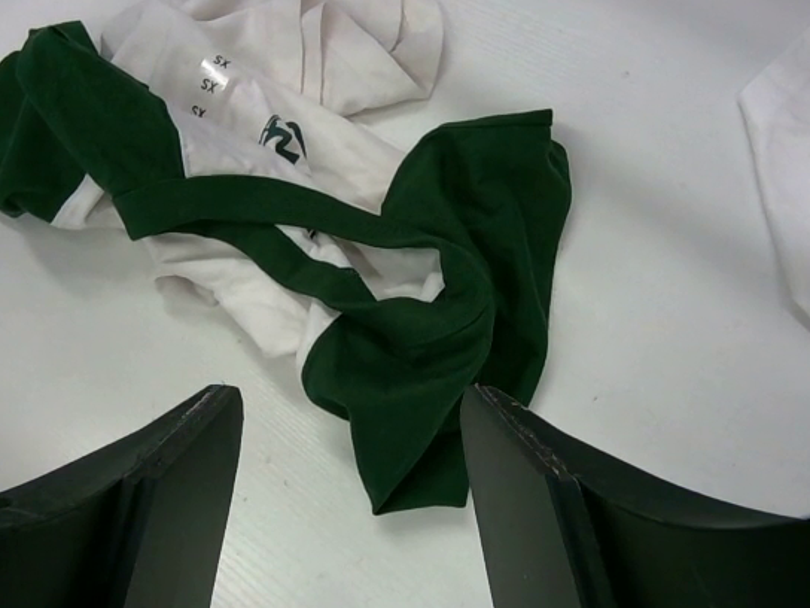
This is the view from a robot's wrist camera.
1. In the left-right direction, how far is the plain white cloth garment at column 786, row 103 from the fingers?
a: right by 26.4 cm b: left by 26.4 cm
a
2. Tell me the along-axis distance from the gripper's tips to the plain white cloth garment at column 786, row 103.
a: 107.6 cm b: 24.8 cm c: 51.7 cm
b
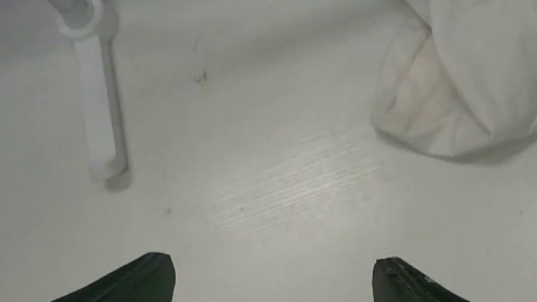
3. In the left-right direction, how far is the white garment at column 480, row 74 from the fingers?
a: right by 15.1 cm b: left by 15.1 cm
a
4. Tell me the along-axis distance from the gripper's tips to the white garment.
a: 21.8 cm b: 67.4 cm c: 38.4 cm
a
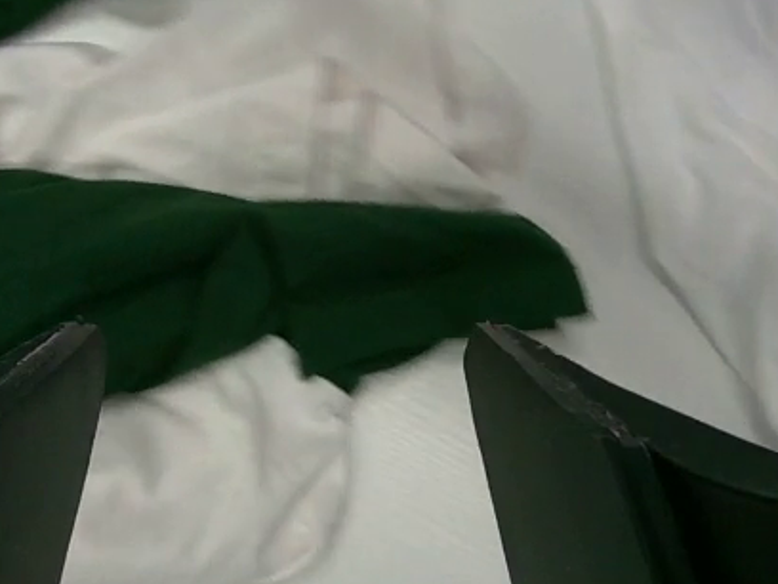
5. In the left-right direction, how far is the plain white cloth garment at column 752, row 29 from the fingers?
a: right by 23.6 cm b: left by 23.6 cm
a
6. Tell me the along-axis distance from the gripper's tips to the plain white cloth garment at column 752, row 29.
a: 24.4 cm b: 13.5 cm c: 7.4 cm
a
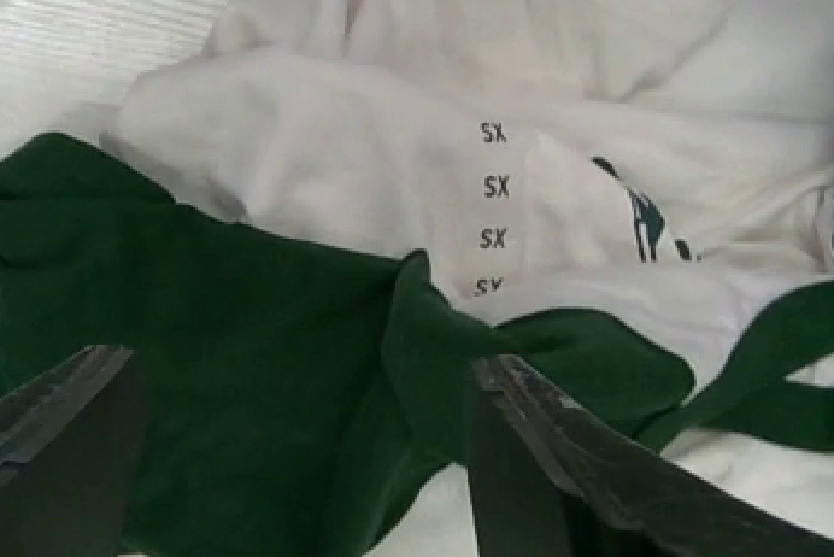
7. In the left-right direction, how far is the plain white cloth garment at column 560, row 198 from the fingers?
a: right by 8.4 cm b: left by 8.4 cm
a
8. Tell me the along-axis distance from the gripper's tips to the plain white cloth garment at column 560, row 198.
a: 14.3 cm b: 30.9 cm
a
